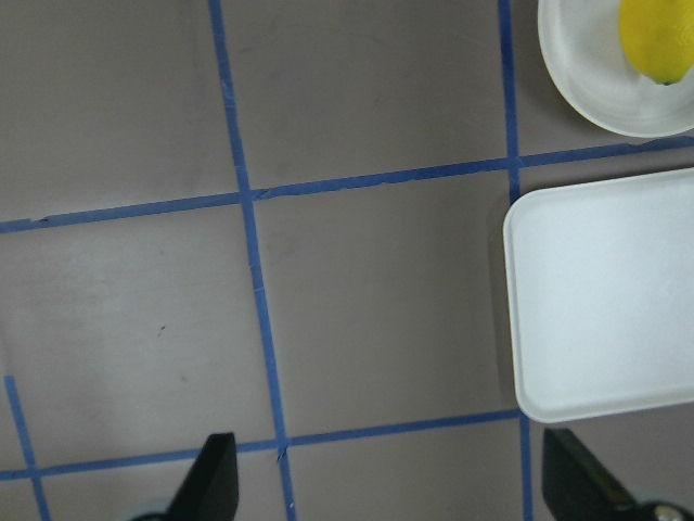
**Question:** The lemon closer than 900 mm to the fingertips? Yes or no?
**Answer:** Yes.

